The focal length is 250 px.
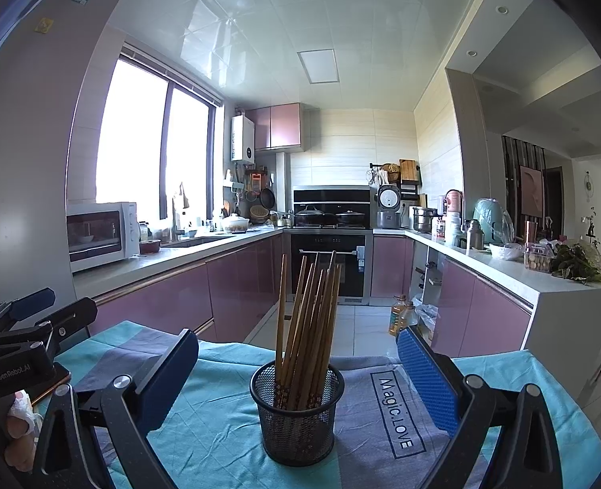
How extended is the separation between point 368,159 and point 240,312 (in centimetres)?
219.1

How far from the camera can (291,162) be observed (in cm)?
285.8

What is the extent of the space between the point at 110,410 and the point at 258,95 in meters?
2.774

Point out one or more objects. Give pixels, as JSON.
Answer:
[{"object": "black mesh holder", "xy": [297, 416]}]

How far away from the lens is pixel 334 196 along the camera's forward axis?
8.751 ft

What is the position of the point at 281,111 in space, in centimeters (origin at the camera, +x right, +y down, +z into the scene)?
(-21.4, -153.7, 253.0)

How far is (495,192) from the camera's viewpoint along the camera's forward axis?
4.503 feet

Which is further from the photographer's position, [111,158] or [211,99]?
[211,99]

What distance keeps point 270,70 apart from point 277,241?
1633 mm

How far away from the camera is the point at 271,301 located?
2200mm

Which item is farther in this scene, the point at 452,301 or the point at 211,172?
the point at 211,172

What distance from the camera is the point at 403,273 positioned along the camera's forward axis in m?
2.241

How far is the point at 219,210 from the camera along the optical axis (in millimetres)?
2278

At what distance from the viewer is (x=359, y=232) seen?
2282 mm

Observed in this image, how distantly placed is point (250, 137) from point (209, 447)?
2773mm

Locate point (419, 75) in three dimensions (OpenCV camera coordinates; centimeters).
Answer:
(106.7, -154.5, 162.3)

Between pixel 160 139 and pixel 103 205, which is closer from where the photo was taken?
pixel 103 205

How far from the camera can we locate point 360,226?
8.044 feet
